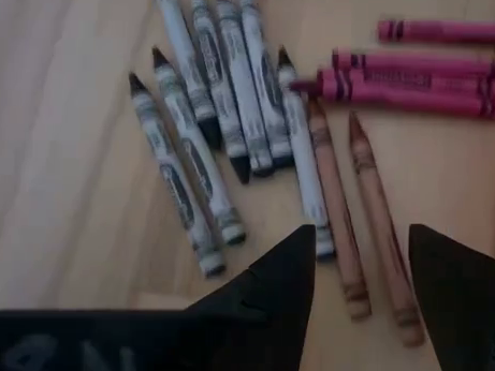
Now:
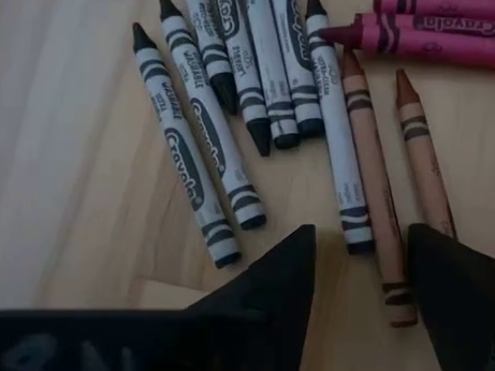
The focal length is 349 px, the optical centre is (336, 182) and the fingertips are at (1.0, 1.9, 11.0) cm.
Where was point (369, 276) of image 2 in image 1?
[333, 279]
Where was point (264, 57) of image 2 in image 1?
[243, 103]
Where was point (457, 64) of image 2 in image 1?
[397, 109]
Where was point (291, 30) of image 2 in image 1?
[265, 81]
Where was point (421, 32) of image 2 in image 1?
[370, 84]
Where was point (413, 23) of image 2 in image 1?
[364, 77]
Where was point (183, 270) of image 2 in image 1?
[174, 283]
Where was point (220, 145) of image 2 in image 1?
[207, 176]
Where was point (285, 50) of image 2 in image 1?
[260, 98]
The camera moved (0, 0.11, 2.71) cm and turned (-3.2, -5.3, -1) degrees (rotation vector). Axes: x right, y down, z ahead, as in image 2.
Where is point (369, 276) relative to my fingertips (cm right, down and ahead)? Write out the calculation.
Match in image 1: (333, 279)
Lens distortion: small
Without the rotation = (333, 279) rotated by (3.2, 5.3, 1) degrees = (364, 259)
Shift in y = 259 - 276 = -17 px
Pixels from centre = 259 - 182 = 77 px
Depth = (focal length * move down - pixels from centre * move ahead) / shift = (349 * 0.11 - 77 * 2.71) / (-17) = (38.39 - 208.67) / (-17) = -170.28 / (-17) = 10.0 cm
Right of the camera = (x - centre x) * depth / focal length = (369 - 336) * 10.0 / 349 = 0.9 cm
Down from the camera = (y - centre y) * depth / focal length = (276 - 182) * 10.0 / 349 = 2.7 cm
Offset = (right, down, depth) - fingertips = (0.9, 2.7, 10.0) - (1.0, 1.9, 11.0) = (-0.1, 0.8, -1.0) cm
If I closed now, would that point be between the fingertips? yes
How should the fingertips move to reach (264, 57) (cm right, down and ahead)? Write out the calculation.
Match in image 1: (243, 103)
Lens distortion: small
Without the rotation = (243, 103) rotated by (3.2, 5.3, 1) degrees = (277, 83)
Shift in y = 83 - 57 = 26 px
Pixels from centre = 83 - 182 = -99 px
Depth = (focal length * move down - pixels from centre * move ahead) / shift = (349 * 0.11 - (-99) * 2.71) / 26 = (38.39 - (-268.29)) / 26 = 306.68 / 26 = 11.8 cm
Right of the camera = (x - centre x) * depth / focal length = (264 - 336) * 11.8 / 349 = -2.4 cm
Down from the camera = (y - centre y) * depth / focal length = (57 - 182) * 11.8 / 349 = -4.2 cm
Offset = (right, down, depth) - fingertips = (-2.4, -4.2, 11.8) - (1.0, 1.9, 11.0) = (-3.4, -6.1, 0.8) cm
If I closed now, would that point be between the fingertips? no
